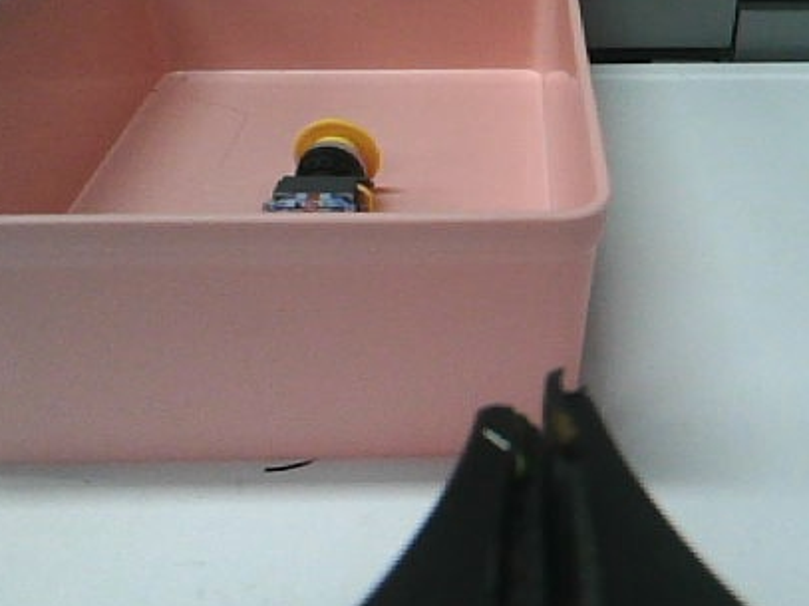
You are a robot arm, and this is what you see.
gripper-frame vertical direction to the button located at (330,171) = down
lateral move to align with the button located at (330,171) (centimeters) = left: 8.7
